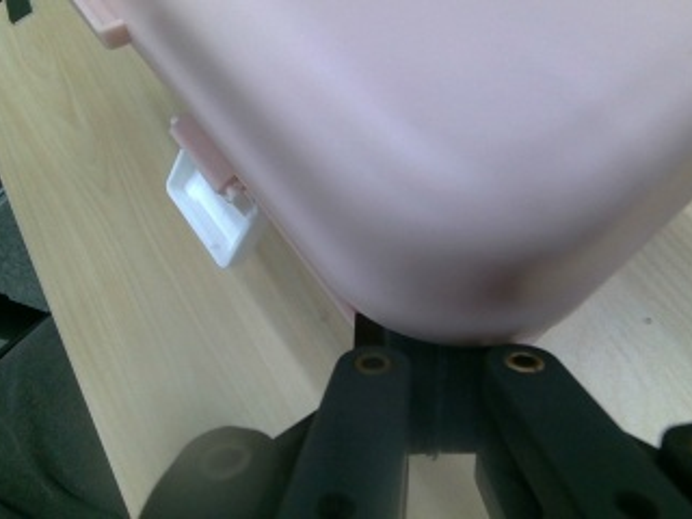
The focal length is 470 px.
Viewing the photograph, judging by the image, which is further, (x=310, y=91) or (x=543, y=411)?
(x=310, y=91)

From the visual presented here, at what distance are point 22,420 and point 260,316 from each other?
0.243 meters

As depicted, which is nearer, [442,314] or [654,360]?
[442,314]

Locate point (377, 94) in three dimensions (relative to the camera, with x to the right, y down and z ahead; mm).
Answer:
(6, -33, 92)

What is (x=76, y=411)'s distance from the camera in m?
0.376

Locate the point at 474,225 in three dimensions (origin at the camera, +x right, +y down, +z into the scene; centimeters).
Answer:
(2.3, -0.6, 8.3)

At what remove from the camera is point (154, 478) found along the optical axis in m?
0.269

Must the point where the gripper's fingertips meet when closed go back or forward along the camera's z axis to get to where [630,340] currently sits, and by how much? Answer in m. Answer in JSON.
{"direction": "forward", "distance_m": 0.104}

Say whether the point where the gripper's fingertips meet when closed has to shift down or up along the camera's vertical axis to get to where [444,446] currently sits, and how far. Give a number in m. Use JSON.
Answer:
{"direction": "down", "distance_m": 0.027}

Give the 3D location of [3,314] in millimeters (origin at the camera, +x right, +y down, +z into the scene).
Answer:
(-373, 60, 536)

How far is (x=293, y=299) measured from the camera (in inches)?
10.68

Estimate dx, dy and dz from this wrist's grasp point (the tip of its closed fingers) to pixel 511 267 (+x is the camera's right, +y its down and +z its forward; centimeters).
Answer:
(1.3, -0.5, -2.8)

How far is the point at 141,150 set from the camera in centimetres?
33.3

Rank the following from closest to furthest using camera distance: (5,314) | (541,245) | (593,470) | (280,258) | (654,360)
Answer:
(593,470) < (541,245) < (654,360) < (280,258) < (5,314)

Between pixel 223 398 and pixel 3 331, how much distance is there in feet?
1.396

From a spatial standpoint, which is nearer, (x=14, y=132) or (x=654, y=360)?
(x=654, y=360)

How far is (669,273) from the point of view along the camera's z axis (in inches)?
8.53

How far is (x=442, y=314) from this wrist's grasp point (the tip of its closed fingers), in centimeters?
2.4

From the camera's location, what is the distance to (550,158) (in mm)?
83

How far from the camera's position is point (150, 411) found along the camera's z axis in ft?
0.918

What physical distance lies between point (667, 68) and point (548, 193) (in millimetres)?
36

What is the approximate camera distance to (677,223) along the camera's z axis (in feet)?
0.723

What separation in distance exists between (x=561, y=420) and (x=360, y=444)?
0.026 m

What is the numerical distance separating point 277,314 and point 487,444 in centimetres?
20.5

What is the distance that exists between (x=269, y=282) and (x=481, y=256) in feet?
0.680

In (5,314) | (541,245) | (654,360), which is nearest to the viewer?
(541,245)

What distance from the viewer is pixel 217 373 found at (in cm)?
27.4
